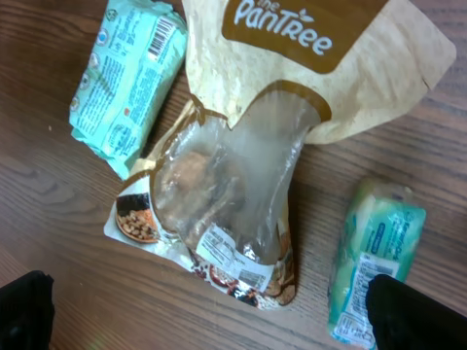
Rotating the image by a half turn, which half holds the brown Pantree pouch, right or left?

Left.

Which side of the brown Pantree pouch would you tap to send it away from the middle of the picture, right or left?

Left.

